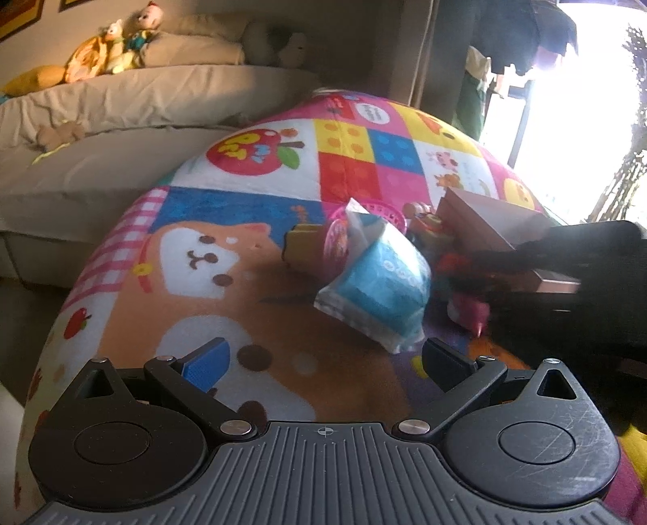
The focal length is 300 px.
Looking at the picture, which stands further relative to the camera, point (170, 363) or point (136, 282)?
point (136, 282)

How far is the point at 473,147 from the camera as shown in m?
0.604

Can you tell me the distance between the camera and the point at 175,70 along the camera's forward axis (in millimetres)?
957

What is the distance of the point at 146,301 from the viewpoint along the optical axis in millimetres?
196

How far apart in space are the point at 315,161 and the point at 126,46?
1.426 m

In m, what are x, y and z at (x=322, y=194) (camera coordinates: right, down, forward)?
(-0.006, -0.098, 0.410)

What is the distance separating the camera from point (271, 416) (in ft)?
0.495

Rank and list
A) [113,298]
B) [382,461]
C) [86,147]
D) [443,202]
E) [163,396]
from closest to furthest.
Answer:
1. [382,461]
2. [163,396]
3. [113,298]
4. [443,202]
5. [86,147]

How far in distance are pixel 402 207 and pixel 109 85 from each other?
1.400 meters

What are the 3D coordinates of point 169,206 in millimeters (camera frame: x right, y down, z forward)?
(-184, -68, 313)

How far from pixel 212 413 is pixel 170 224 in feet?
0.897

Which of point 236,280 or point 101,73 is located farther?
point 101,73

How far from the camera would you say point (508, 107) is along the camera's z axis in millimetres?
2239

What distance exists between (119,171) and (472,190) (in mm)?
861

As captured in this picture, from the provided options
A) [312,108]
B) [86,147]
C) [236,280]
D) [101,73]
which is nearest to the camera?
[236,280]

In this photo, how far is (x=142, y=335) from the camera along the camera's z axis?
17.1 cm

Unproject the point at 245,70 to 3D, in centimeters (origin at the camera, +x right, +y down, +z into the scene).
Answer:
(-33.4, -80.0, 102.2)

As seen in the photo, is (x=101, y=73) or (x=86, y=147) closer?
(x=86, y=147)

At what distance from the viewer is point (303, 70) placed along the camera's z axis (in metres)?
1.098

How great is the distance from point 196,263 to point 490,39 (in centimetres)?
197.5

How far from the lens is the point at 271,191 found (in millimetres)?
384

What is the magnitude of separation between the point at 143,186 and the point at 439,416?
77.0 centimetres

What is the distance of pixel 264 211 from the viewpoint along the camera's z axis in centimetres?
35.1
